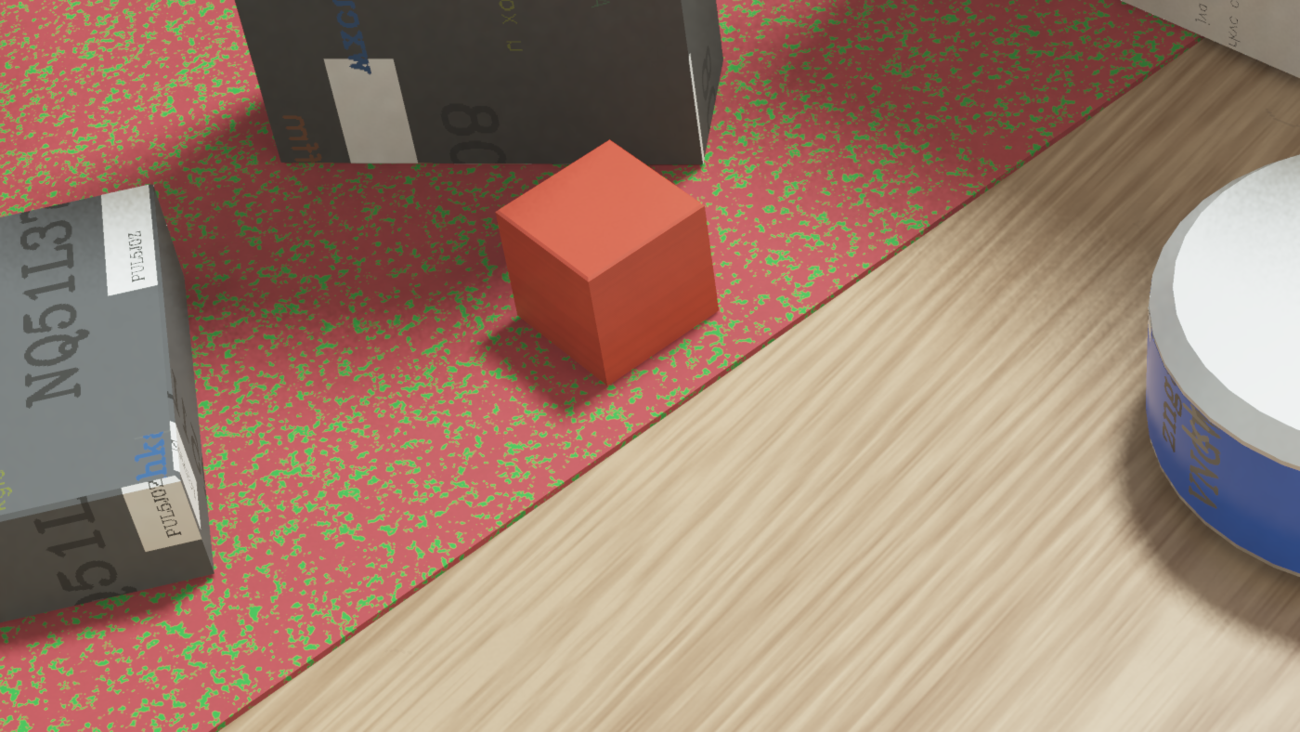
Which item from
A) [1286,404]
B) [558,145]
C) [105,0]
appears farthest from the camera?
[105,0]

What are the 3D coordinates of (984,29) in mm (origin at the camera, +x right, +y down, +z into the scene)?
(73, -73, 555)

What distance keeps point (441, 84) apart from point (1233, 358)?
180mm

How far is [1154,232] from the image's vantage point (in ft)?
1.66

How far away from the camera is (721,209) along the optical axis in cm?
52.4

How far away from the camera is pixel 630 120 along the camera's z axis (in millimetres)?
528

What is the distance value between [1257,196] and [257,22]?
0.20 m

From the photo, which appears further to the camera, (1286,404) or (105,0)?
(105,0)

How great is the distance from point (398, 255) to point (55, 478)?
9.9cm

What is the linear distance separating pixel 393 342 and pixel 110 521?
0.08 meters

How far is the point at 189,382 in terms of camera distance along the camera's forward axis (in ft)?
1.63

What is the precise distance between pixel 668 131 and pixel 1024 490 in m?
0.12

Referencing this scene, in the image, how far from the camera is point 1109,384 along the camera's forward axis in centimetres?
47.9

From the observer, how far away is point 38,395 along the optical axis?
1.540 feet

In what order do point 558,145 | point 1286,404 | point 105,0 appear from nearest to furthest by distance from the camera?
1. point 1286,404
2. point 558,145
3. point 105,0

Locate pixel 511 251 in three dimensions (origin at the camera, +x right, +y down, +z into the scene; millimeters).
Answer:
(-27, -22, 493)

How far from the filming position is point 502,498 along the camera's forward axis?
47.4 centimetres

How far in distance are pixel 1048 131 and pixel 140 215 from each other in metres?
0.18

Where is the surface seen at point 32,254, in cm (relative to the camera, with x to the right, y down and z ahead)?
(-12.0, -2.2, 49.8)

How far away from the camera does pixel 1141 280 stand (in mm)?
497

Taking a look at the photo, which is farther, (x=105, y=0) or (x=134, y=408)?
(x=105, y=0)

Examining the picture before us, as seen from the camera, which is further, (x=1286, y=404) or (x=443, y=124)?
(x=443, y=124)

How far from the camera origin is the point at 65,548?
45.7cm
